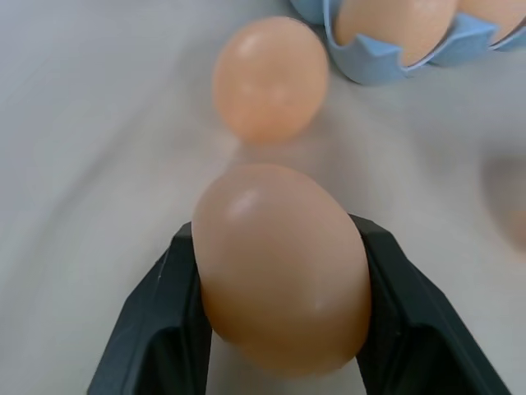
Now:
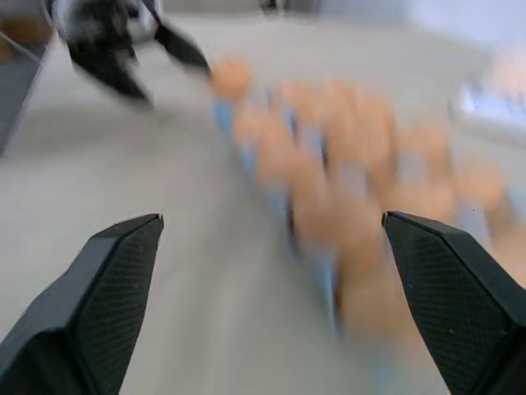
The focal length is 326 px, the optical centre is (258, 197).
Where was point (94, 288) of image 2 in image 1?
on the gripper
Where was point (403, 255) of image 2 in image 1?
on the gripper
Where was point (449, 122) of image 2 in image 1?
out of view
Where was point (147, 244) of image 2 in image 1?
on the gripper
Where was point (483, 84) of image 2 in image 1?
out of view
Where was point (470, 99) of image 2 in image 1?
out of view
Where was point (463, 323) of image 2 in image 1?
on the gripper
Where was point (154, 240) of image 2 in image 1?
on the gripper
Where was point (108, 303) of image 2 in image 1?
on the gripper
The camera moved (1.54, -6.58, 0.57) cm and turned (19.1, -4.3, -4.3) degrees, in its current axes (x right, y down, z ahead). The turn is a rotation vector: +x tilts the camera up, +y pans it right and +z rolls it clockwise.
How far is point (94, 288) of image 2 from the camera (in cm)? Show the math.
Match in image 1: it moves with the camera, so can't triangulate
Depth ~ 6.1 cm
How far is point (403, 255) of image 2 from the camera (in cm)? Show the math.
Match in image 1: it moves with the camera, so can't triangulate
Depth ~ 9.3 cm
